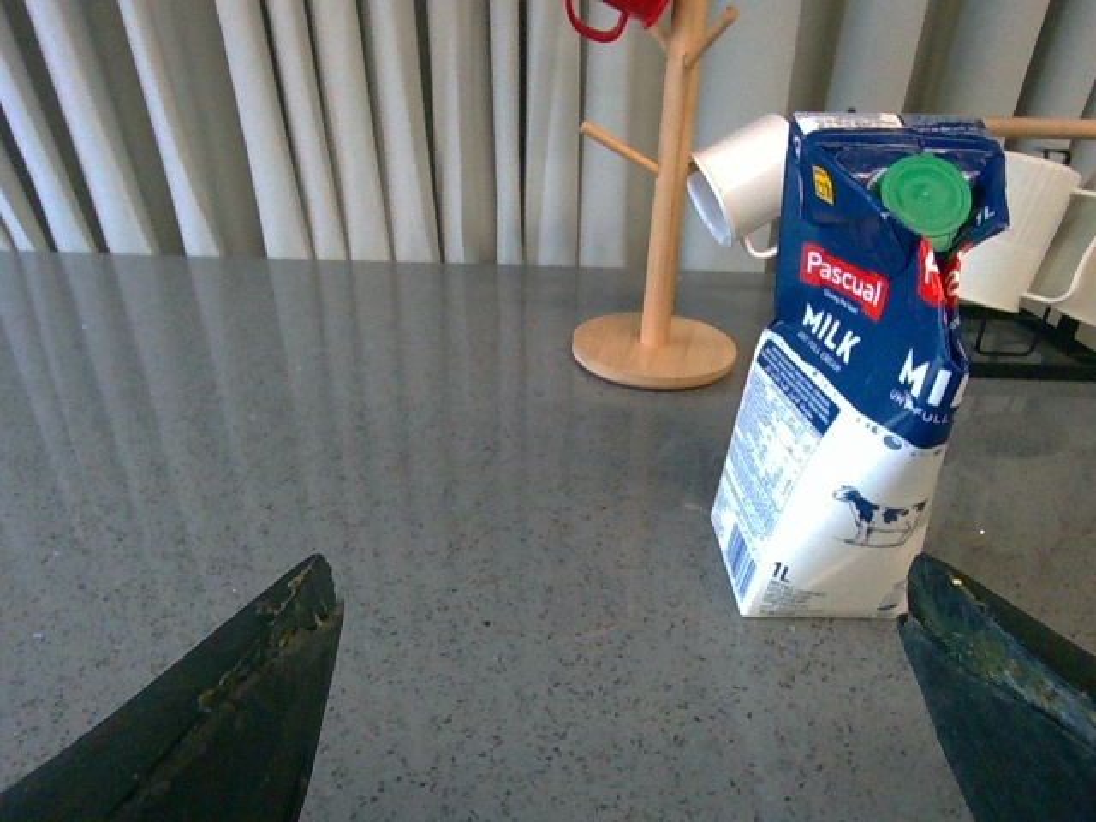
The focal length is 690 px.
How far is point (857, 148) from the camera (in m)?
0.232
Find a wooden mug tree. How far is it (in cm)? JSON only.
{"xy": [660, 350], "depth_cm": 52.5}
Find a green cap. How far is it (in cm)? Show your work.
Pixel: (922, 189)
Endpoints: (895, 164), (961, 223)
Apparent size = sqrt((961 - 895)^2 + (223 - 164)^2) = 89 px
Physical size ≈ 2.8 cm
Depth = focal length * physical size / apparent size = 690 * 2.8 / 89 = 21.7 cm
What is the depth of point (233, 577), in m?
0.309
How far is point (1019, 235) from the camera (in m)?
0.456
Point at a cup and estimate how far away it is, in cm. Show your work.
Pixel: (737, 184)
Endpoints: (728, 246), (740, 128)
Apparent size = sqrt((740 - 728)^2 + (246 - 128)^2) = 119 px
Physical size ≈ 7.7 cm
Depth = focal length * physical size / apparent size = 690 * 7.7 / 119 = 44.6 cm
